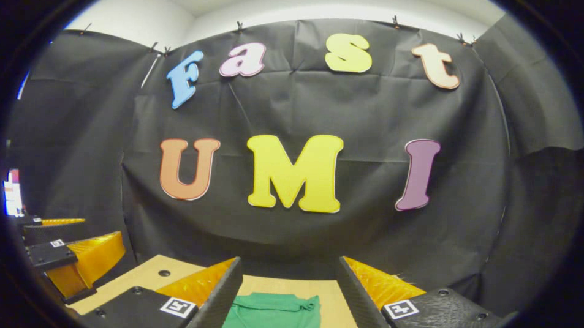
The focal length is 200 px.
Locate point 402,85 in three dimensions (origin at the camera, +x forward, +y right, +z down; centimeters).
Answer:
(65.9, 45.7, -38.0)

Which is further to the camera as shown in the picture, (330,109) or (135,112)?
(135,112)

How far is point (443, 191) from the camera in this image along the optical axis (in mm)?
598

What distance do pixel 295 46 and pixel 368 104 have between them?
45.5 centimetres

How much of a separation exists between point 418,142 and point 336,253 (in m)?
0.586

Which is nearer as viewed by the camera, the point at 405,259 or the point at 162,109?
the point at 405,259

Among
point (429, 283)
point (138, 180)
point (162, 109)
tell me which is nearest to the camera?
point (429, 283)

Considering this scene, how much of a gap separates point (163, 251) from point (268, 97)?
3.317 ft

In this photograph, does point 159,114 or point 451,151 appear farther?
point 159,114

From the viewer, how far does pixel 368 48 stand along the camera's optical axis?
0.699 meters

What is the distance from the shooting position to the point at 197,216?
0.746 m

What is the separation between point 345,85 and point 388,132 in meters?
0.268

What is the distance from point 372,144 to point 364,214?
292 millimetres

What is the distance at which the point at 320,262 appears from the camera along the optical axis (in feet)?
2.294

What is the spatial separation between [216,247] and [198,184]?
32.4 cm

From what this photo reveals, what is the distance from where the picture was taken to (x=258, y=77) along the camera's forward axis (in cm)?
77.0

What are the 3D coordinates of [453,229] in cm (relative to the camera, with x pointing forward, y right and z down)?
(57.2, 69.1, 29.6)

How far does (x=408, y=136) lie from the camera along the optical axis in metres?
0.640

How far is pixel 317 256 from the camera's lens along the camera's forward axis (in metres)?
0.700

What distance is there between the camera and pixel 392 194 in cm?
64.1

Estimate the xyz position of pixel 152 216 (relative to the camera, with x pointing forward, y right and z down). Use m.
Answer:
(0.781, -0.712, 0.288)

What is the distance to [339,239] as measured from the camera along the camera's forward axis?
68.7cm

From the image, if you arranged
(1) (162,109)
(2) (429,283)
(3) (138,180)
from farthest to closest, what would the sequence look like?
(1) (162,109) > (3) (138,180) > (2) (429,283)
